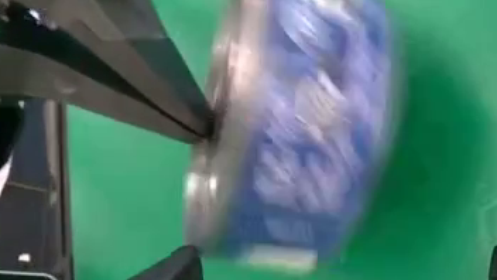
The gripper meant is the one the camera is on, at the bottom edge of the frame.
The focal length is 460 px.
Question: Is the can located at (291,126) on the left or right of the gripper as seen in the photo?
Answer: Left.

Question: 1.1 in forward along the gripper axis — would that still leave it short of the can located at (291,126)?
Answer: No.

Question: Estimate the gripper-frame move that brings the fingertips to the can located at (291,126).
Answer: 0.6 in to the left; 1.2 in up; 0.5 in forward.

